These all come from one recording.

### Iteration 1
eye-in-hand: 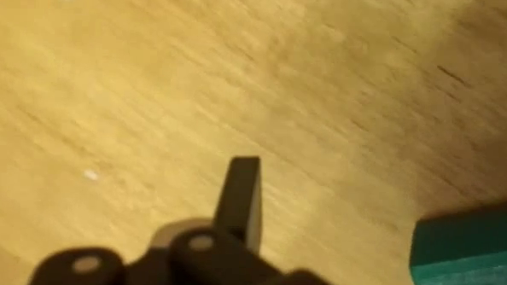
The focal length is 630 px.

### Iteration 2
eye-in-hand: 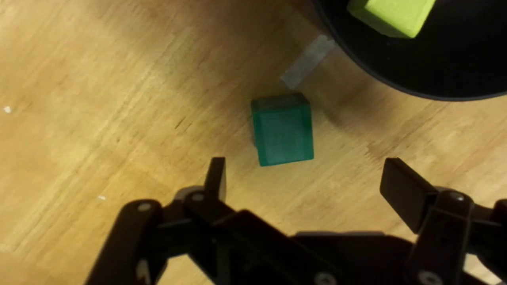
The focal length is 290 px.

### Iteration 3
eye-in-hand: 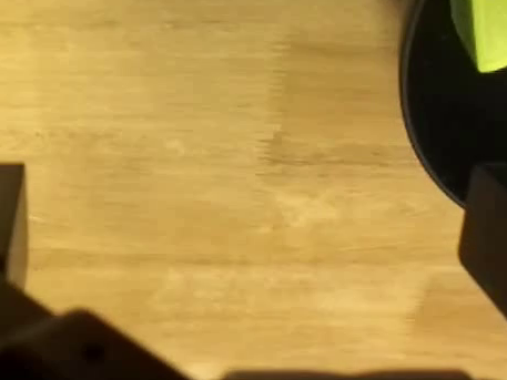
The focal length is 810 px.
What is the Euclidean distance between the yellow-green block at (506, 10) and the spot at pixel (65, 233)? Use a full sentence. The distance from the yellow-green block at (506, 10) to the spot at pixel (65, 233) is 0.212 m.
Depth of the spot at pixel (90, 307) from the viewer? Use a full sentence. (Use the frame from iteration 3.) From where the picture was taken, the spot at pixel (90, 307) is about 0.414 m away.
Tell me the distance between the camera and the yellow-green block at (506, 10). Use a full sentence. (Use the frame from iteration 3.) The yellow-green block at (506, 10) is at a depth of 0.260 m.
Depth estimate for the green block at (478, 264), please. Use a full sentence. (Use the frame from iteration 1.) The camera is separated from the green block at (478, 264) by 0.201 m.
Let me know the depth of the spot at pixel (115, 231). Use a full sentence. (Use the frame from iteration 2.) Along the camera's viewing axis, the spot at pixel (115, 231) is 0.093 m out.
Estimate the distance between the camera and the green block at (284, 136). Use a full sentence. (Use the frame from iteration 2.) The range from the camera to the green block at (284, 136) is 0.187 m.
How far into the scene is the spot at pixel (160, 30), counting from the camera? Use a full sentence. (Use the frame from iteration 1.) The camera is separated from the spot at pixel (160, 30) by 0.233 m.
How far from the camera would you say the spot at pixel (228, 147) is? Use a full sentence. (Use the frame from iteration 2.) The distance between the lens and the spot at pixel (228, 147) is 0.220 m.
